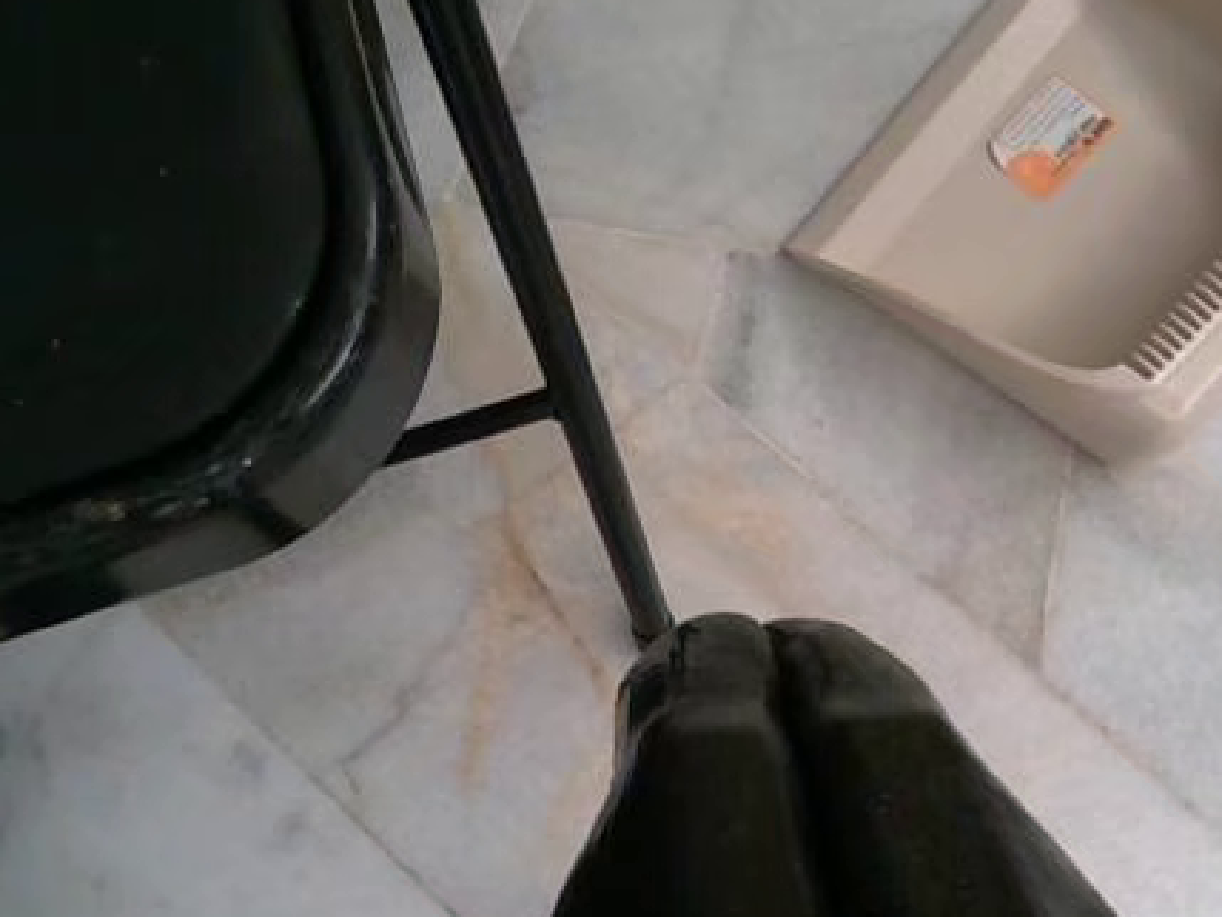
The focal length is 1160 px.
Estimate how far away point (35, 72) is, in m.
0.245
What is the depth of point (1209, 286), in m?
0.550
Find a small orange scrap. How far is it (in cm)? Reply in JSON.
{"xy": [1052, 135], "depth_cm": 64.2}
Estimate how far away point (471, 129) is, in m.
0.379
